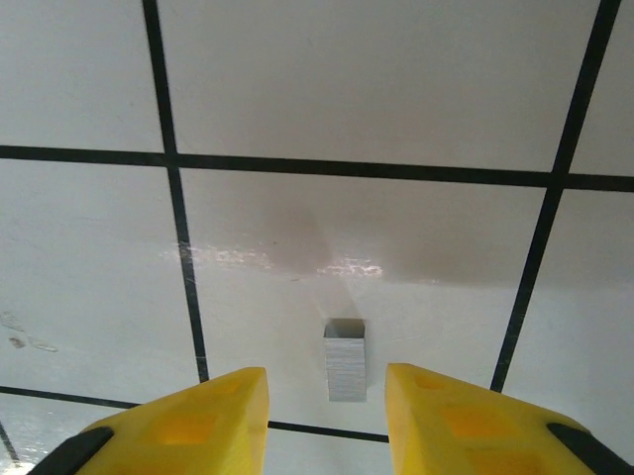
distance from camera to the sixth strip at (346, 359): 13cm
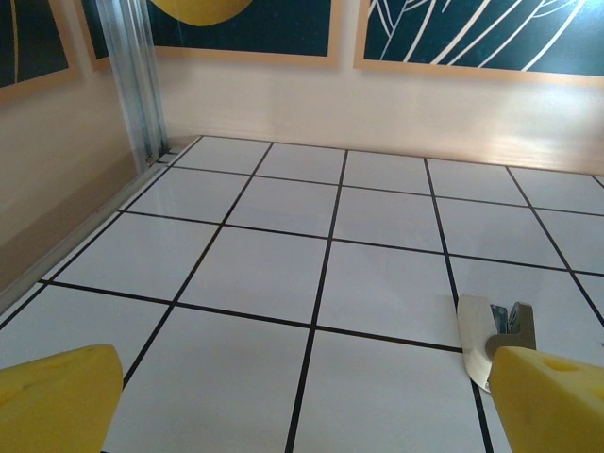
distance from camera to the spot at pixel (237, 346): 23cm
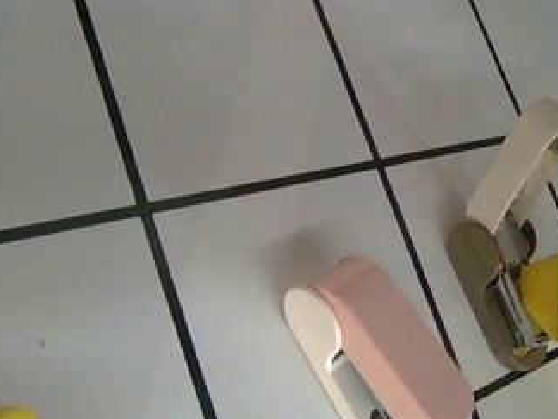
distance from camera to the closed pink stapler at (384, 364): 21cm
